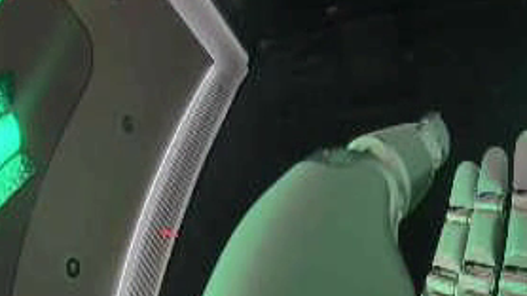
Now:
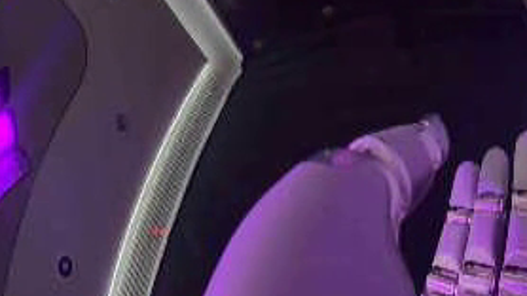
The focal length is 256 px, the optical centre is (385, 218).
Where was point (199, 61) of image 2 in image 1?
[206, 62]
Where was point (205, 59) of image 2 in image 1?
[211, 60]
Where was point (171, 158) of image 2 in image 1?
[177, 159]
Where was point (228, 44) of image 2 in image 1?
[234, 45]
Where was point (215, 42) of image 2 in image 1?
[220, 43]
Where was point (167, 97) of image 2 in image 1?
[173, 99]
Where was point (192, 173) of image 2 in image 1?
[198, 174]
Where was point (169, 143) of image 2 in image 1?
[175, 144]
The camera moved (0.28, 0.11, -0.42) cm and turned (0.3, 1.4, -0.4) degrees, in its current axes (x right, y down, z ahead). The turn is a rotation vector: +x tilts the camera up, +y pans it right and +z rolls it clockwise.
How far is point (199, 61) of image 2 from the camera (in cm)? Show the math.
In image 1: (206, 62)
Lens distortion: too large to triangulate
Depth ≈ 133.2 cm
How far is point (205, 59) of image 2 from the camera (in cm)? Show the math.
In image 1: (211, 60)
Lens distortion: too large to triangulate
Depth ≈ 136.2 cm
